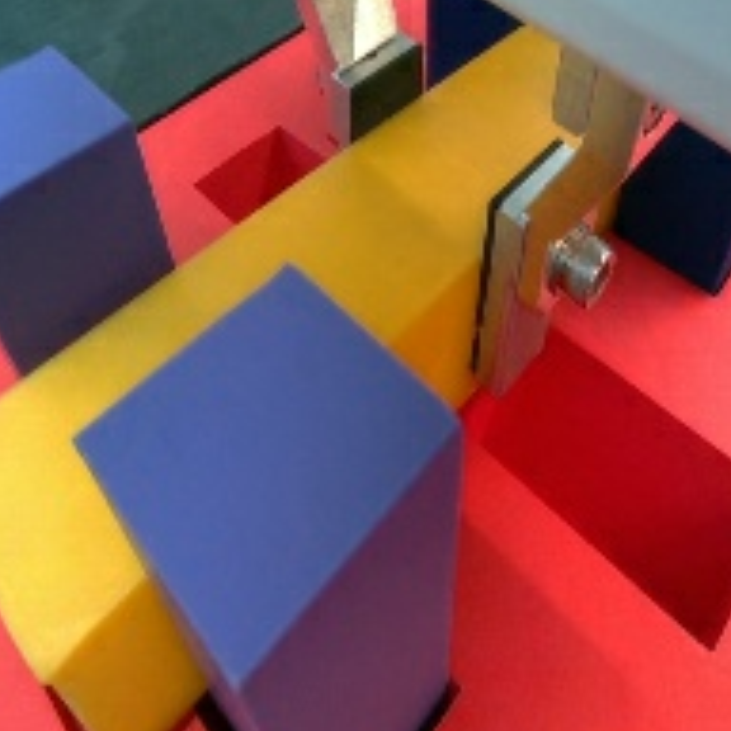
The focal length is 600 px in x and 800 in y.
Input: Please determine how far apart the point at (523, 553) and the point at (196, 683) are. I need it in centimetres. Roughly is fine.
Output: 6 centimetres.
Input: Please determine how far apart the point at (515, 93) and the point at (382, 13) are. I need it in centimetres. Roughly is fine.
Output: 3 centimetres.
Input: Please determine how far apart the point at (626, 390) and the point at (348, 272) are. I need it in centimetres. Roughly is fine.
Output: 7 centimetres.
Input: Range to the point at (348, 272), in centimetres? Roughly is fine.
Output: 11 centimetres.
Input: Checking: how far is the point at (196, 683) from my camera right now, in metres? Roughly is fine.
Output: 0.10 metres.
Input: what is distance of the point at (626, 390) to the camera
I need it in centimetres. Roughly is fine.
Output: 14 centimetres.
